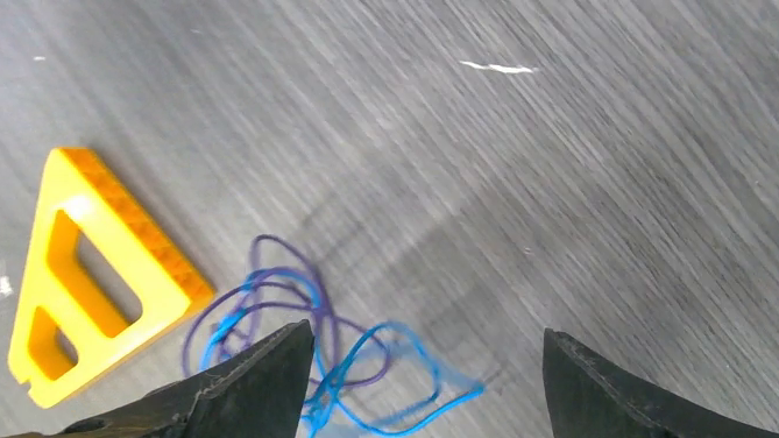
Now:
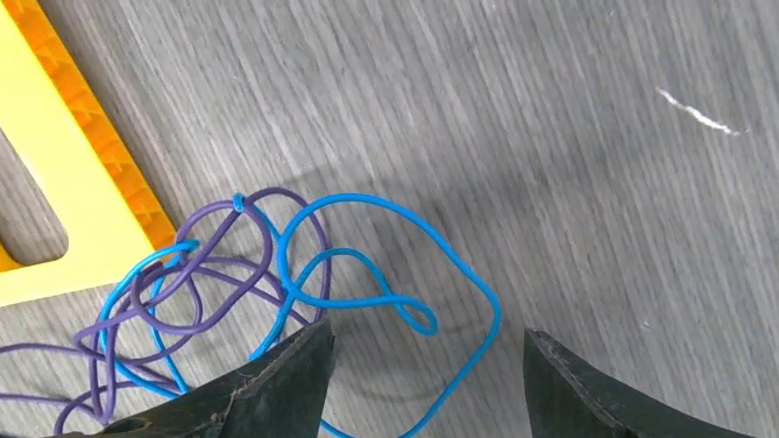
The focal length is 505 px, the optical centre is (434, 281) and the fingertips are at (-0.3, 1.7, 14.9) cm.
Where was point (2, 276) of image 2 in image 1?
[121, 335]
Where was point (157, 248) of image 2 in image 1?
[196, 300]
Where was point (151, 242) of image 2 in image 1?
[187, 293]
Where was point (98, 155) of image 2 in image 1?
[146, 247]
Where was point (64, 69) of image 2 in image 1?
[122, 201]
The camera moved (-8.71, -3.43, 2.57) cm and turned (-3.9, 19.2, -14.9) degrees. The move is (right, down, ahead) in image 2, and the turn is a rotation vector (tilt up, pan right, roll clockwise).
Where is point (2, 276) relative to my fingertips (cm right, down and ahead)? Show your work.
Same point in image 1: (121, 335)
Lens distortion: small
Corrected for the turn = (121, 335) rotated by (3.9, -19.2, 14.9) degrees = (-188, 175)
Parallax in x = -188 - 2 = -190 px
Pixels from centre = -188 - 434 = -622 px
Depth = (focal length * move right - pixels from centre * move ahead) / parallax = (505 * (-8.71) - (-622) * 2.57) / (-190) = (-4398.55 - (-1598.54)) / (-190) = -2800.01 / (-190) = 14.7 cm
Right of the camera = (x - centre x) * depth / focal length = (2 - 434) * 14.7 / 505 = -12.6 cm
Down from the camera = (y - centre y) * depth / focal length = (276 - 281) * 14.7 / 505 = -0.1 cm
Offset = (right, down, depth) - fingertips = (-12.6, -0.1, 14.7) - (-0.3, 1.7, 14.9) = (-12.3, -1.8, -0.2) cm
If I closed now, would that point be between the fingertips? no
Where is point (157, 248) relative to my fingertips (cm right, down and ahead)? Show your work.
Same point in image 1: (196, 300)
Lens distortion: small
Corrected for the turn = (196, 300) rotated by (3.9, -19.2, 14.9) degrees = (-51, 161)
Parallax in x = -51 - 157 = -208 px
Pixels from centre = -51 - 434 = -485 px
Depth = (focal length * move right - pixels from centre * move ahead) / parallax = (505 * (-8.71) - (-485) * 2.57) / (-208) = (-4398.55 - (-1246.45)) / (-208) = -3152.1 / (-208) = 15.2 cm
Right of the camera = (x - centre x) * depth / focal length = (157 - 434) * 15.2 / 505 = -8.3 cm
Down from the camera = (y - centre y) * depth / focal length = (248 - 281) * 15.2 / 505 = -1.0 cm
Offset = (right, down, depth) - fingertips = (-8.3, -1.0, 15.2) - (-0.3, 1.7, 14.9) = (-8.0, -2.7, 0.3) cm
If I closed now, would that point be between the fingertips? no
